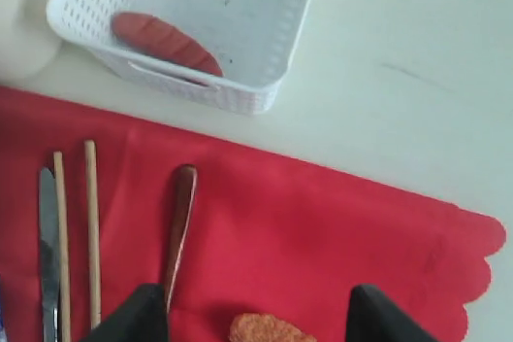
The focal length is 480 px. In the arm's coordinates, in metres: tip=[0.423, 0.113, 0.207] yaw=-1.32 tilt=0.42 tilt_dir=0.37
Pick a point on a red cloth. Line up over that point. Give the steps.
Red cloth: pixel (288, 233)
Going straight down, the gripper lands at: (266, 254)
Error right in the image: about 0.015 m
Error up in the image: about 0.016 m
Image right, in the arm's axes = (cos(yaw), sin(yaw)) = (cos(-1.32), sin(-1.32)) = (0.248, -0.969)
Image up, in the arm's axes = (-sin(yaw), cos(yaw)) = (0.969, 0.248)
Move = error right * image right + error up * image up = 0.015 * (0.248, -0.969) + 0.016 * (0.969, 0.248) = (0.019, -0.011) m
Goal = tip + move = (0.423, 0.113) + (0.019, -0.011) = (0.442, 0.102) m
Length of the move = sqrt(0.019^2 + (-0.011)^2) = 0.022 m
Already lined up (within 0.02 m)? 0.022 >= 0.02, so no
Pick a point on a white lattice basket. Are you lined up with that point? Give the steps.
White lattice basket: pixel (244, 16)
Going straight down, the gripper lands at: (266, 254)
Error right in the image: about -0.020 m
Error up in the image: about 0.180 m
Image right, in the arm's axes = (cos(yaw), sin(yaw)) = (cos(-1.32), sin(-1.32)) = (0.248, -0.969)
Image up, in the arm's axes = (-sin(yaw), cos(yaw)) = (0.969, 0.248)
Move = error right * image right + error up * image up = -0.020 * (0.248, -0.969) + 0.180 * (0.969, 0.248) = (0.169, 0.064) m
Goal = tip + move = (0.423, 0.113) + (0.169, 0.064) = (0.592, 0.177) m
Length of the move = sqrt(0.169^2 + 0.064^2) = 0.181 m
Lined up (within 0.02 m)? 0.181 >= 0.02, so no
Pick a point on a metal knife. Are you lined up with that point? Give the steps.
Metal knife: pixel (48, 210)
Going straight down, the gripper lands at: (266, 254)
Error right in the image: about -0.158 m
Error up in the image: about 0.029 m
Image right, in the arm's axes = (cos(yaw), sin(yaw)) = (cos(-1.32), sin(-1.32)) = (0.248, -0.969)
Image up, in the arm's axes = (-sin(yaw), cos(yaw)) = (0.969, 0.248)
Move = error right * image right + error up * image up = -0.158 * (0.248, -0.969) + 0.029 * (0.969, 0.248) = (-0.011, 0.160) m
Goal = tip + move = (0.423, 0.113) + (-0.011, 0.160) = (0.412, 0.273) m
Length of the move = sqrt((-0.011)^2 + 0.160^2) = 0.160 m
Lined up (within 0.02 m)? 0.160 >= 0.02, so no
